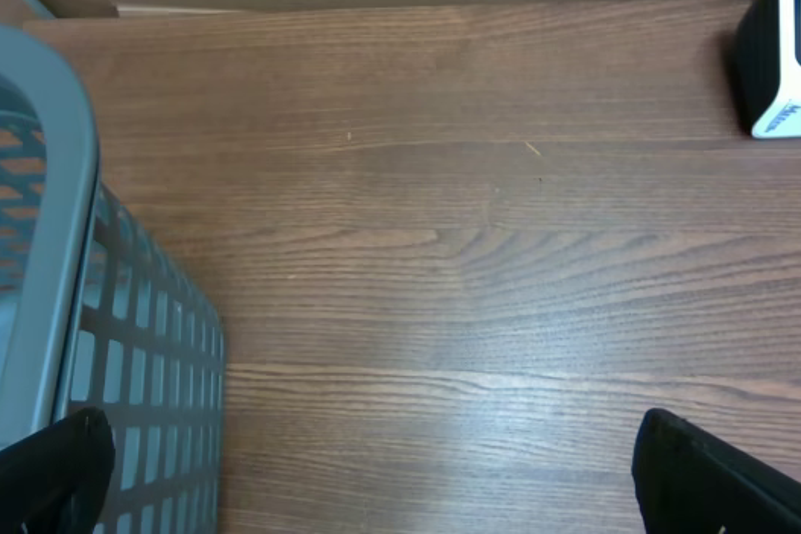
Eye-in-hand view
### The gripper needs to line up with the grey basket at <47, 320>; what side-to-side move does that take? Answer in a sentence.
It's 9.6 centimeters left.

### What is the distance between the camera and the grey basket at <47, 320>? Tell me briefly.
Maybe 14.9 centimeters.

